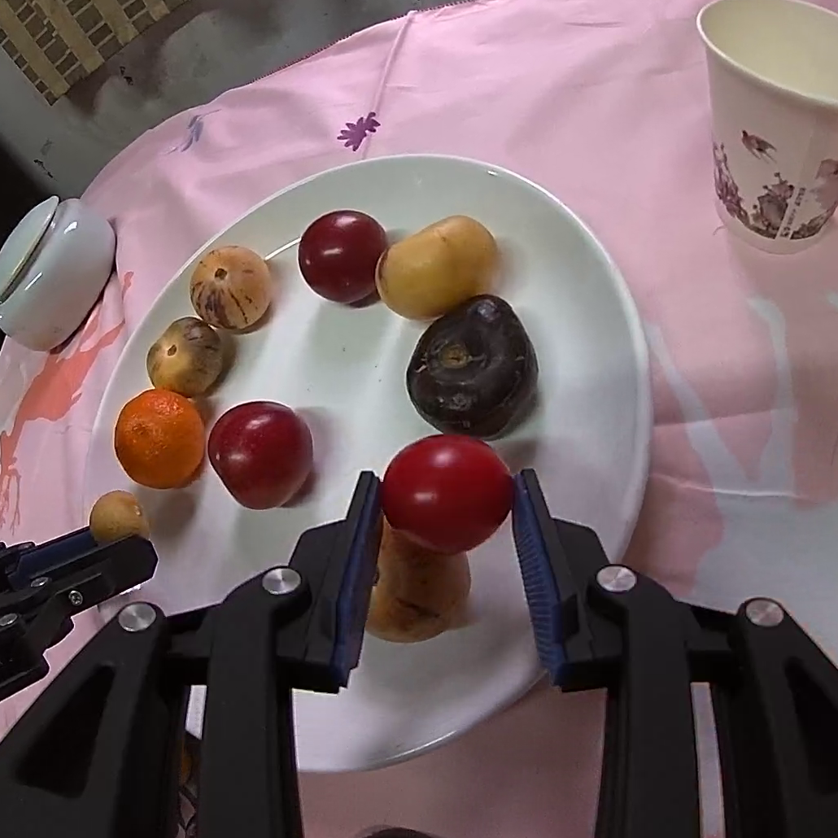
* **width of the dark fruit @ (473, 366):** 45 mm
* **the speckled fruit @ (412, 598) range from camera:** 123 mm
* **deeper of the dark fruit @ (473, 366) and the red fruit @ (447, 492):** The dark fruit
* **distance camera to the cup:** 108 mm
* **the speckled fruit @ (412, 598) to the red fruit @ (447, 492) straight line:** 34 mm
